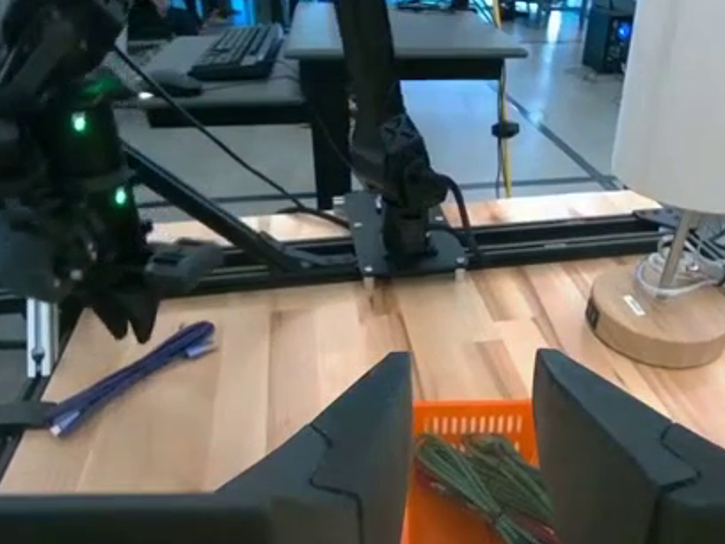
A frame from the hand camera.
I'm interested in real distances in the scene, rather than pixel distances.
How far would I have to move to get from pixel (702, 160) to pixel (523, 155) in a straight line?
approximately 2.980 metres

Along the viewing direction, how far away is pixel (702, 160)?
approximately 0.420 metres

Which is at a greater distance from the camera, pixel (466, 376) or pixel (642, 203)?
pixel (642, 203)

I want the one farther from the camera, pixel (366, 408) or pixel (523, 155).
pixel (523, 155)

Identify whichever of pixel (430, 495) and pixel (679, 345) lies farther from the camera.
pixel (679, 345)

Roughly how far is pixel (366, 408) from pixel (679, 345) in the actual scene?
approximately 0.526 metres

